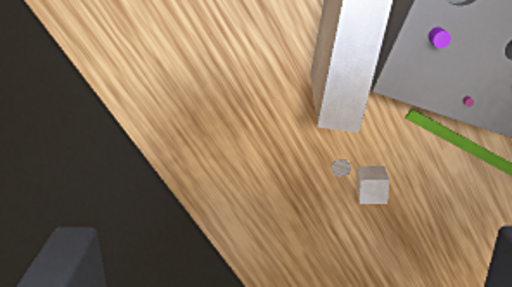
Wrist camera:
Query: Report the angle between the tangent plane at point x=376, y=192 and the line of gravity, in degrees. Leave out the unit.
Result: 90
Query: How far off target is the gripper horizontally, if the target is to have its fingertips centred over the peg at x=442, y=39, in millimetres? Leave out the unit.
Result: 135
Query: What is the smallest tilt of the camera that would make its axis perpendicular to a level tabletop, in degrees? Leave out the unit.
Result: 26
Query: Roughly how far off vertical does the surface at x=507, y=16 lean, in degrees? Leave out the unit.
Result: 90
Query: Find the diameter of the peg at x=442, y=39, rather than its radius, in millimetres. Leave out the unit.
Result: 15
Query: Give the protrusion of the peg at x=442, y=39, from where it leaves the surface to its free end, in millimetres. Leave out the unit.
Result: 17
